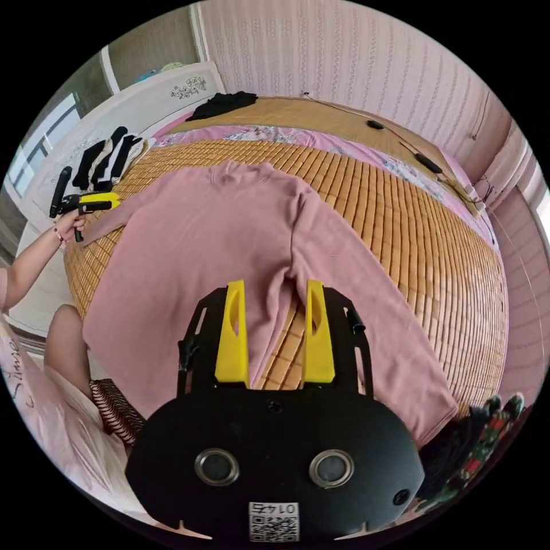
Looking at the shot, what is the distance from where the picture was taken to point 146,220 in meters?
0.359

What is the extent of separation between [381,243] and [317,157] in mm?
340

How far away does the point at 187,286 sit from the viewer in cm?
27.8

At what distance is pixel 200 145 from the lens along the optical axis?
50.0cm

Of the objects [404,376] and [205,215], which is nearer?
[404,376]

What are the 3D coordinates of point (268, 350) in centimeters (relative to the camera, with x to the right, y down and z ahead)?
(-1.2, 10.7, 23.2)

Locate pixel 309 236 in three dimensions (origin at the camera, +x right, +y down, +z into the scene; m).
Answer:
(0.061, -0.082, 0.289)

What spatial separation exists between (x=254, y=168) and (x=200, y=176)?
17.0 centimetres

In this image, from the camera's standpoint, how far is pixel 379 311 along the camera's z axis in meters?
0.238

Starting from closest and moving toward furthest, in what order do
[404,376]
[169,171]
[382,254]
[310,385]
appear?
1. [310,385]
2. [404,376]
3. [382,254]
4. [169,171]

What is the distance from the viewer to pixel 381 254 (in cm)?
28.5

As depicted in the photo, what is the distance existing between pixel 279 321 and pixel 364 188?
0.402 m

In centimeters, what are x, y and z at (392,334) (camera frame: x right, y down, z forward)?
(19.7, 9.0, 22.2)

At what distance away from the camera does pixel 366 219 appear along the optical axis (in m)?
0.314

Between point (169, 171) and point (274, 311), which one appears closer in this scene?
point (274, 311)

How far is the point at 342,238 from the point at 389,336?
0.198 meters

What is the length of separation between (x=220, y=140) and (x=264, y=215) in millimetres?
541

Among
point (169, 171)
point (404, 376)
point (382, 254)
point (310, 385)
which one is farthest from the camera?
point (169, 171)

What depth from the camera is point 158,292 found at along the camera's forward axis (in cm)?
27.3

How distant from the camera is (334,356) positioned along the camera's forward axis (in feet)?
0.214

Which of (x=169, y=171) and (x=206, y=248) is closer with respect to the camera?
(x=206, y=248)

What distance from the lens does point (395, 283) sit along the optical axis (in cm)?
26.0

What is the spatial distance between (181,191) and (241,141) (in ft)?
1.085
